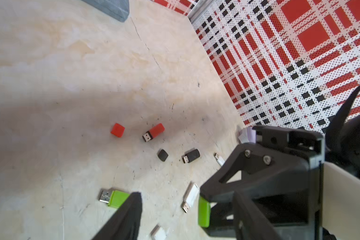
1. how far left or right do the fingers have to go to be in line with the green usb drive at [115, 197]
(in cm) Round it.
left by 10 centimeters
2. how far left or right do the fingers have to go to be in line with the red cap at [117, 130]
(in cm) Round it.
left by 11 centimeters
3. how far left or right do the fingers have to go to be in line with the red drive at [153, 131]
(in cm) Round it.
left by 6 centimeters
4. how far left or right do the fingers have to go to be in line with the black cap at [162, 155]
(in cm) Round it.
left by 4 centimeters
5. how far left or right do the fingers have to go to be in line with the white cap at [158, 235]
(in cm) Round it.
left by 4 centimeters
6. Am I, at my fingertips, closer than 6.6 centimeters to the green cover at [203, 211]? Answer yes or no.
yes
